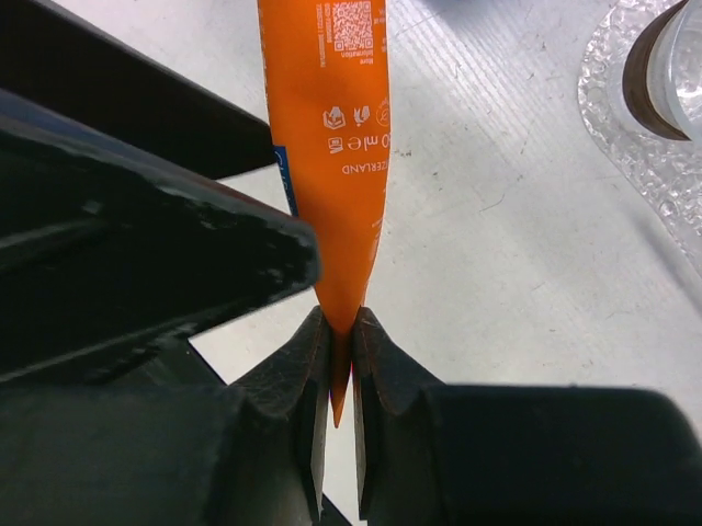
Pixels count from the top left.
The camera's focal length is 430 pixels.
For the log: distance between the spot at (572, 178) and the spot at (343, 256) in millimetres?
Around 230 mm, point to point.
the depth at the spot at (572, 178) in millimetres?
Its depth is about 284 mm.
The spot at (158, 192) nearer to the lens than the spot at (132, 57)? (Y/N)
Y
For the spot at (384, 59) and the spot at (562, 134), whose distance to the camera is larger?
My answer is the spot at (562, 134).
Please tell me the depth of the spot at (369, 55) as seen from the camera. (in millimetres)
Somewhere near 98 mm.
What distance is the spot at (343, 256) from the camera at in millimetres?
Roughly 116 mm.
